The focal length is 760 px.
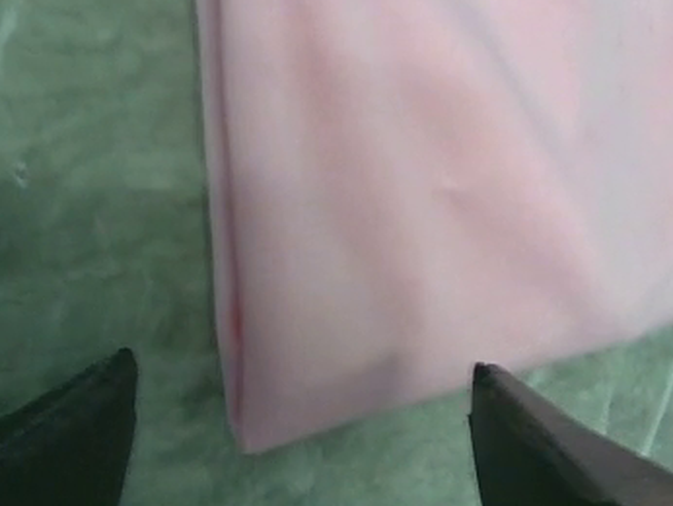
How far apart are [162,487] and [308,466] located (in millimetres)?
39

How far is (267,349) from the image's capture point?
16.9 centimetres

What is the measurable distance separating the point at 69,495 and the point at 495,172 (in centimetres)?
12.5

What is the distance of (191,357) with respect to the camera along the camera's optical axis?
16.5 centimetres

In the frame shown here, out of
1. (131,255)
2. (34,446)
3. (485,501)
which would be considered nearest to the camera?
(34,446)

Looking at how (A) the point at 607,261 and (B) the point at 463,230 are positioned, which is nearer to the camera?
(B) the point at 463,230

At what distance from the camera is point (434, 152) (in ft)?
0.588

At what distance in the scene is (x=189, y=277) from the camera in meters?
0.163

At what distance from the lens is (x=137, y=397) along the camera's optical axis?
0.495ft

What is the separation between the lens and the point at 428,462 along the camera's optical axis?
0.215 meters

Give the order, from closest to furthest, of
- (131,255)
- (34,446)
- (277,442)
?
(34,446)
(131,255)
(277,442)

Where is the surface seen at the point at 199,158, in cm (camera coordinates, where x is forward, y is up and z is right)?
(16.1, 2.0, -2.9)

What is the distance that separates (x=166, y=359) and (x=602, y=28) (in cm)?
14.6

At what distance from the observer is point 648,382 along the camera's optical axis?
0.282 meters

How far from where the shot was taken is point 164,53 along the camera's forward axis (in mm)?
154

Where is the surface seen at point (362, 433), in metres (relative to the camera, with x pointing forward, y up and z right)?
(0.198, -0.047, 0.007)

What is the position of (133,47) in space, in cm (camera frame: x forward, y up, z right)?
(15.0, 4.0, -4.0)

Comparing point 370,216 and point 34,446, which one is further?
point 370,216

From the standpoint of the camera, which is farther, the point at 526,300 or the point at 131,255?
the point at 526,300

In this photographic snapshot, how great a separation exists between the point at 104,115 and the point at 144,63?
0.014 m

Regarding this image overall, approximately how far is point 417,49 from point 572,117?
58 millimetres

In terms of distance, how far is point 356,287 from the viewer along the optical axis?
17.6 cm

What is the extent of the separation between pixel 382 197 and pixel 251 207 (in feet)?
0.101
